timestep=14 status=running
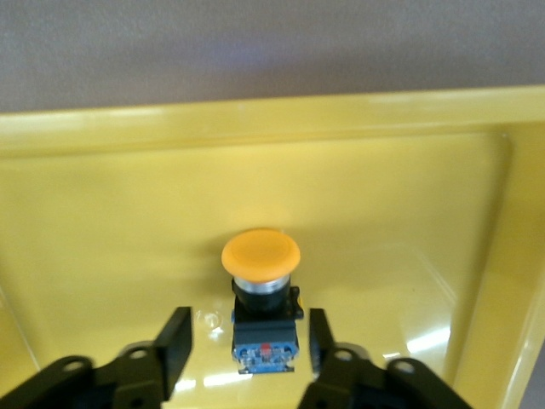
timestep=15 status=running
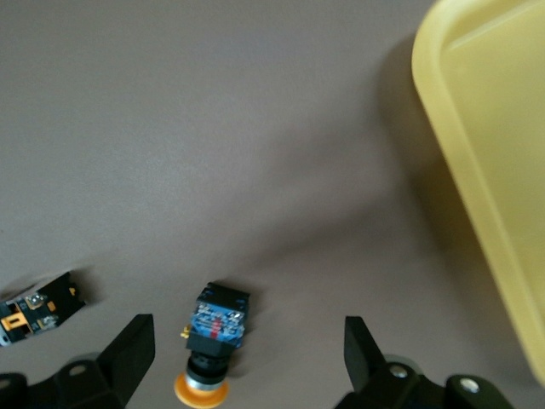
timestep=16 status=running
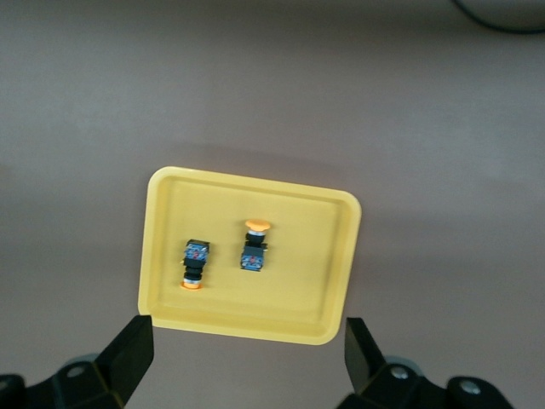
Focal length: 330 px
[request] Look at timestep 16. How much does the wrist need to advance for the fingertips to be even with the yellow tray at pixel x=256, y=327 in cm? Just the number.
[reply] 37.5
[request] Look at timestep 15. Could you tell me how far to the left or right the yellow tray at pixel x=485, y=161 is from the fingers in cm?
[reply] 14.7 right
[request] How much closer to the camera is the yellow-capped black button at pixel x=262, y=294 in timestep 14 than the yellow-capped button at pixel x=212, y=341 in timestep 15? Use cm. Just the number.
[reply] 5.5
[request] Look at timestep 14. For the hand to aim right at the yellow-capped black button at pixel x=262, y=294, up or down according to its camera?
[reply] up
